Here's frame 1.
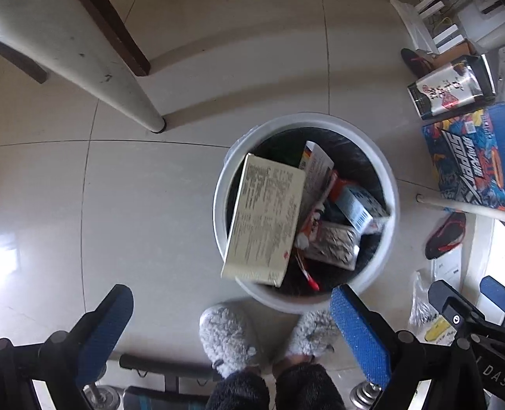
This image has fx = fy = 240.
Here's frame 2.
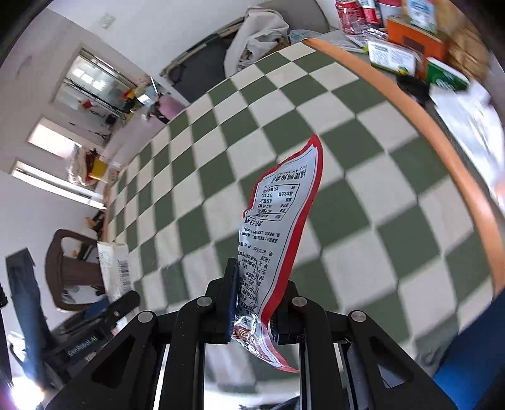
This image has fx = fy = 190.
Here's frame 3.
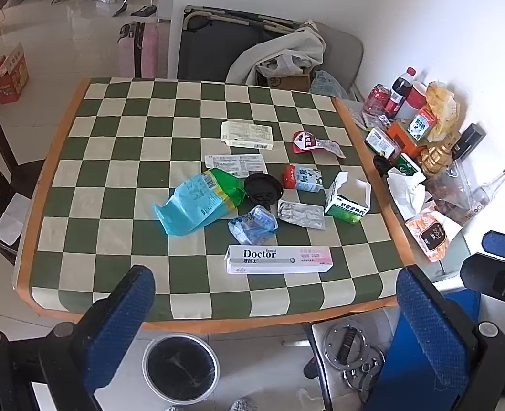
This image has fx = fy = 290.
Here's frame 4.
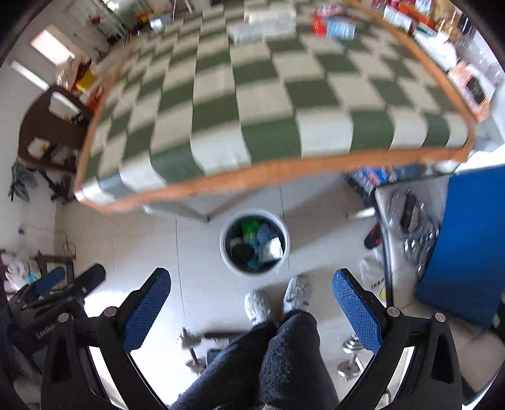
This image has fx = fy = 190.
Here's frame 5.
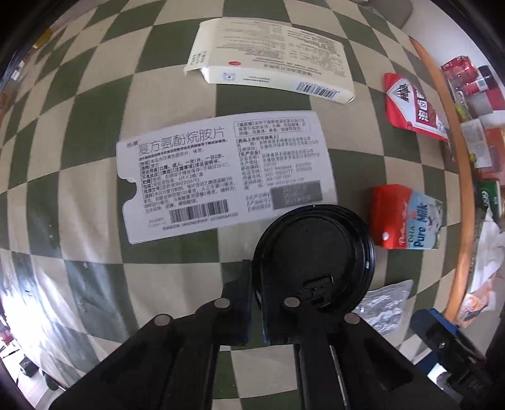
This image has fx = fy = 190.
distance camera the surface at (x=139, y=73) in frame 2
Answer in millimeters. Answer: About 2614 mm.
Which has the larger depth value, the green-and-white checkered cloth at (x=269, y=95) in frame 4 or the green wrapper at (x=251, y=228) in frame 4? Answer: Probably the green wrapper.
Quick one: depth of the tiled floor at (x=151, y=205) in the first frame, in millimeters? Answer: Close to 533 mm.
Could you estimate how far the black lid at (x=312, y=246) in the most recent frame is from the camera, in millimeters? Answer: I'd estimate 144 mm.
